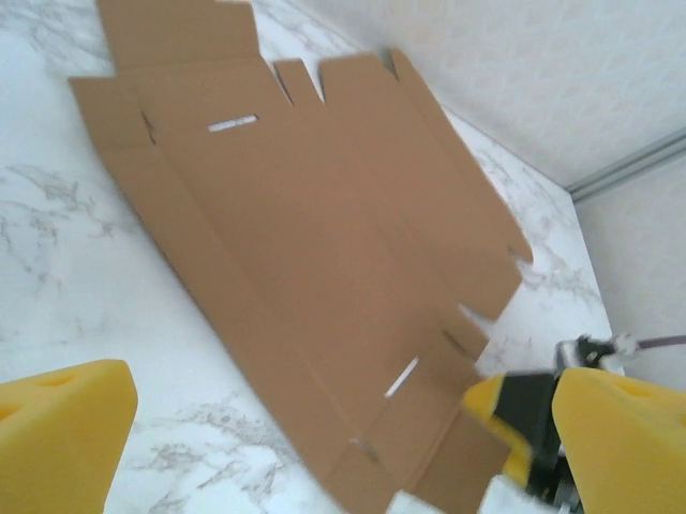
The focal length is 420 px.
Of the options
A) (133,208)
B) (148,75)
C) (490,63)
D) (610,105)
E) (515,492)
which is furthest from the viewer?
(610,105)

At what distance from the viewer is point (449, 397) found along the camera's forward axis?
401 mm

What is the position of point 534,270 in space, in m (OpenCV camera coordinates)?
(0.284, 0.022, 0.616)

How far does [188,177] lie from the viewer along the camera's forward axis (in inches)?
12.79

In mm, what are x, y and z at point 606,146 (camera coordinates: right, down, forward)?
(490, -202, 770)

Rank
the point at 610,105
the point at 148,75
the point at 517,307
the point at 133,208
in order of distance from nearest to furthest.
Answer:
the point at 133,208
the point at 148,75
the point at 517,307
the point at 610,105

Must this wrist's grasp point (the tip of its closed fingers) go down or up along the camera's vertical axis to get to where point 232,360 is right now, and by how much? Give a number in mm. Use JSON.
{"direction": "down", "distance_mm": 43}

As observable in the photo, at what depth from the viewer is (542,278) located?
62.3 centimetres

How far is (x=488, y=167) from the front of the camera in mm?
654

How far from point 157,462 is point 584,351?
331 mm

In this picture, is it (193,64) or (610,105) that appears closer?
(193,64)

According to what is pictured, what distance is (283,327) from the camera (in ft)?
1.066

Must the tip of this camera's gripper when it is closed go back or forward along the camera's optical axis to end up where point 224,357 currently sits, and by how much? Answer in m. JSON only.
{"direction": "forward", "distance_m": 0.193}

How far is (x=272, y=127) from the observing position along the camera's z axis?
40.0 cm

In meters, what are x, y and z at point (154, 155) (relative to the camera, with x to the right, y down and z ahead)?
(-0.140, -0.075, 0.313)

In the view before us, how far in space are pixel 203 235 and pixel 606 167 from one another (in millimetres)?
822

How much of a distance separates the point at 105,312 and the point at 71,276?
0.095 ft

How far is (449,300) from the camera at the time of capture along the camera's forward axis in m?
0.462

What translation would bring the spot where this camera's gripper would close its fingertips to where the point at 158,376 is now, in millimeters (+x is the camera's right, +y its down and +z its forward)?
(-114, 45, 162)

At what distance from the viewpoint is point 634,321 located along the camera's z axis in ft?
2.377

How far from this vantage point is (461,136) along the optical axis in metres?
0.637

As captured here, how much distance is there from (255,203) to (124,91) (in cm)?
13.0

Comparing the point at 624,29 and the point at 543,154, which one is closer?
the point at 624,29

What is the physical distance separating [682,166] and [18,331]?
95.7 cm

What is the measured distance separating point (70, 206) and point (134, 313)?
8.0 cm

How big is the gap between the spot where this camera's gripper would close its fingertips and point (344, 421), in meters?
0.250
